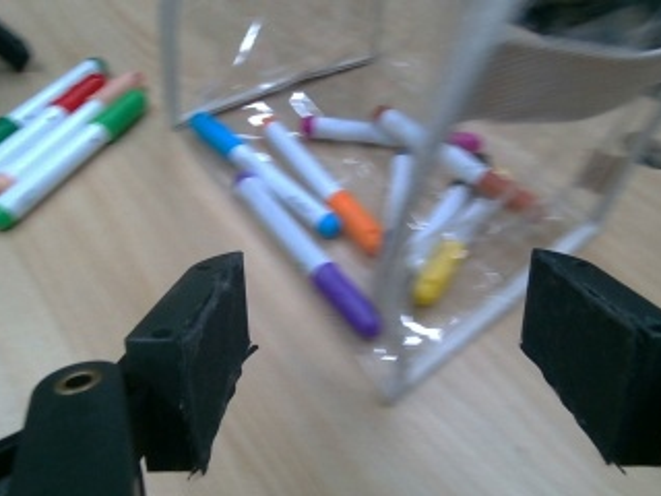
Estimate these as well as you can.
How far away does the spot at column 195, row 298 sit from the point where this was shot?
0.079 m.
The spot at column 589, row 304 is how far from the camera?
0.076 m.
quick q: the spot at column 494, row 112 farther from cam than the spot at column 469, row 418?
Nope.
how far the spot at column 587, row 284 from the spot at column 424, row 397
0.158 m.
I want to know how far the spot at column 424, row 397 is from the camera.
0.222 m.
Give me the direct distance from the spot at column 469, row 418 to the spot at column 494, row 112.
0.159 m.
